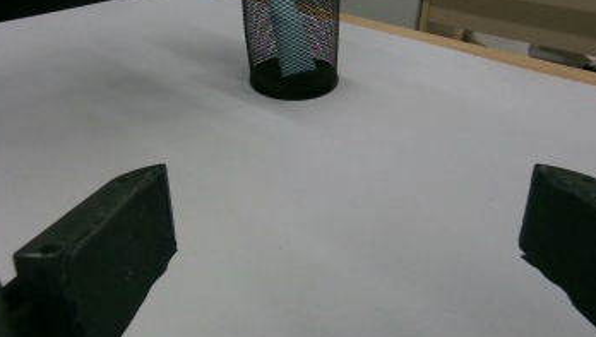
depth check: the cup near (322,17) vs point (214,185), which is farther
A: point (214,185)
B: the cup near (322,17)
Answer:
B: the cup near (322,17)
How far off is the cup near (322,17) from the brush handle near (286,33)?
A: 5.2 centimetres
B: 3.1 centimetres
Answer:
B: 3.1 centimetres
Point (69,202) further away than the brush handle near (286,33)?
A: Yes
B: No
Answer:
B: No
Which is the more faraway one, point (189,149) or point (543,0)?
A: point (543,0)
B: point (189,149)
Answer:
A: point (543,0)
how far away is point (124,72) from the camera in this shot
A: 36.6 centimetres
B: 17.3 centimetres
C: 8.2 centimetres
Answer:
A: 36.6 centimetres
Give me the depth of point (360,113).
A: 14.8 centimetres
B: 30.1 centimetres
Answer:
B: 30.1 centimetres
How far is point (566,9) from where the picture was taken?
A: 166.5 centimetres
B: 113.0 centimetres
Answer:
B: 113.0 centimetres
